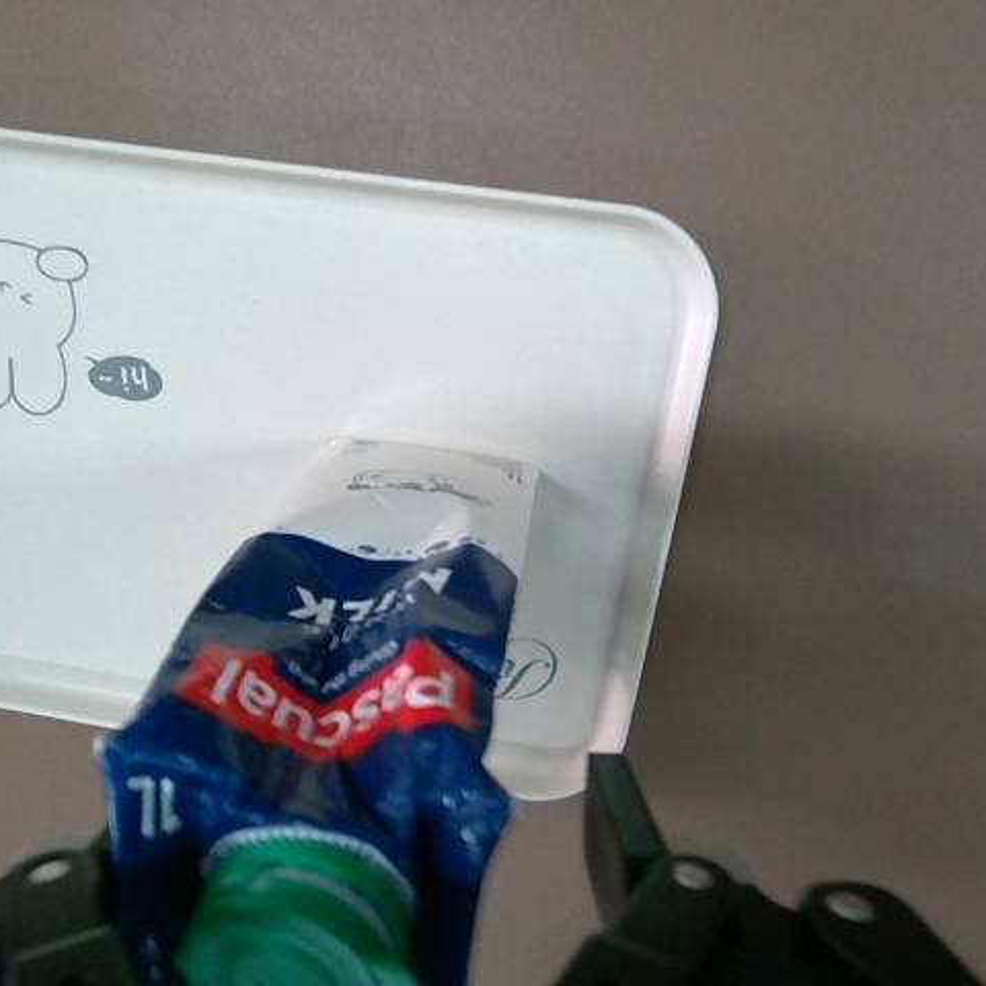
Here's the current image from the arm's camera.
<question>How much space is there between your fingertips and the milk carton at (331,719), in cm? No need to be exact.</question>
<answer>Roughly 5 cm.</answer>
